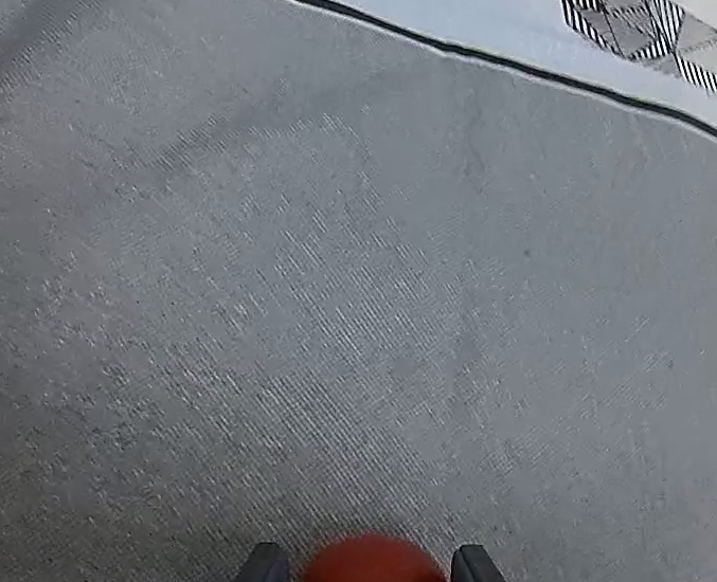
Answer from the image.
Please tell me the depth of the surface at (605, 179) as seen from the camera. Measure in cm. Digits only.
25.9
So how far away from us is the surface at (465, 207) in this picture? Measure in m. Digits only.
0.234
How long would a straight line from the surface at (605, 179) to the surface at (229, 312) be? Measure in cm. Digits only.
14.0
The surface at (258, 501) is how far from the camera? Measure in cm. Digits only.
17.7
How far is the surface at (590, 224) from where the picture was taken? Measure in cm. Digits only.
24.8
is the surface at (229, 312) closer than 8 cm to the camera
No.
